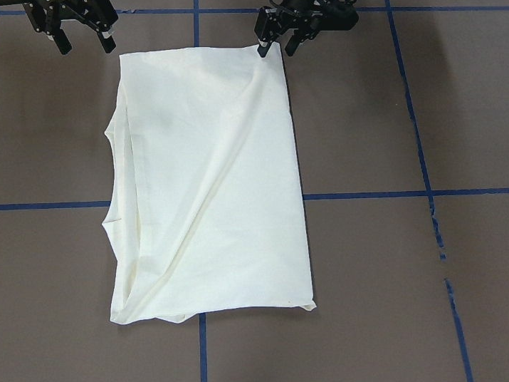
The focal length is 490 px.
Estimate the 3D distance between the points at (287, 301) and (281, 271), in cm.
4.6
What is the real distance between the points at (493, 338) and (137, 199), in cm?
60.1
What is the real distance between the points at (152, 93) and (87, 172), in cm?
18.5
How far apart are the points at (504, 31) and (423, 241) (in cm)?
50.2
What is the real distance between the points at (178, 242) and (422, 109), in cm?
51.7
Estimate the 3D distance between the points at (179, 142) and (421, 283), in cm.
46.4
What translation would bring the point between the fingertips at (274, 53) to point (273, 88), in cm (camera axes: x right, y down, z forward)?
-0.4, 6.9, -3.6
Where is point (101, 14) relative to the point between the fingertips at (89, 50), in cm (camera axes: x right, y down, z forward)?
4.1, -3.9, -7.9
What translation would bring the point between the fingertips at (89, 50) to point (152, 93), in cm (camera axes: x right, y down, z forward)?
8.5, 6.0, 10.9
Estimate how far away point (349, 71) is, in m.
0.96
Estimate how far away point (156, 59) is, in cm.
92.4
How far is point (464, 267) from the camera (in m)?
0.81
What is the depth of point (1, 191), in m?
0.83
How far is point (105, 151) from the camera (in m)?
0.86
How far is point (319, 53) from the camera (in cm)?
97.0
